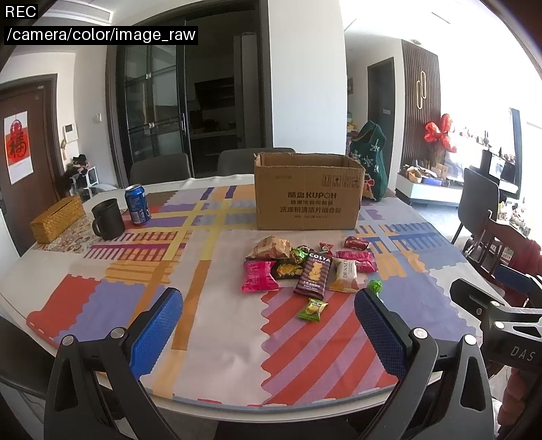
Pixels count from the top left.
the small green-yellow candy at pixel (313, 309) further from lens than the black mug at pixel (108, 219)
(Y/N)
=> N
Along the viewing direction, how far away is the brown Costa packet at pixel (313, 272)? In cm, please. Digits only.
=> 32.3
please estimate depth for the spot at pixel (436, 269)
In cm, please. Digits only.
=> 32.1
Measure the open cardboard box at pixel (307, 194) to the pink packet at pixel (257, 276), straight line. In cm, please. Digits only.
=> 20.4
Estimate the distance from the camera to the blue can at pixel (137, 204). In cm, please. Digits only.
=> 49.3
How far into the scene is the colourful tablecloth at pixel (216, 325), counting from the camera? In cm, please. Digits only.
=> 26.0
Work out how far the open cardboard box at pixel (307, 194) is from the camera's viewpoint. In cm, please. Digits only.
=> 42.2
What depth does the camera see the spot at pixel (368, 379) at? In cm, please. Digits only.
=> 17.4
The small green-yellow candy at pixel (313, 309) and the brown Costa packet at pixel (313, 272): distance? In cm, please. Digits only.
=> 7.1
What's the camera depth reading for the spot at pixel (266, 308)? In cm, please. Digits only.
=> 28.8
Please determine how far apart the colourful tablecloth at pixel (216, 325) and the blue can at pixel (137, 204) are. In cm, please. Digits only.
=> 42.6
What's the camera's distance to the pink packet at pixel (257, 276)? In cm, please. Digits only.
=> 31.2
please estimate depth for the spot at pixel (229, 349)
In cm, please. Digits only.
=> 22.7
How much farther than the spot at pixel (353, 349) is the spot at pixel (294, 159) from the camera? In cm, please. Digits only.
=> 30.7
